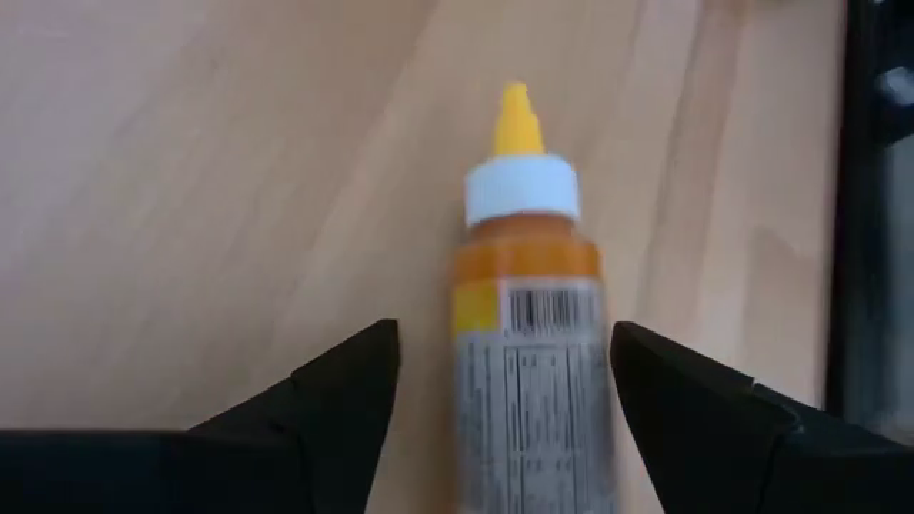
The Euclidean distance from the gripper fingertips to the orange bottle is 2 centimeters.
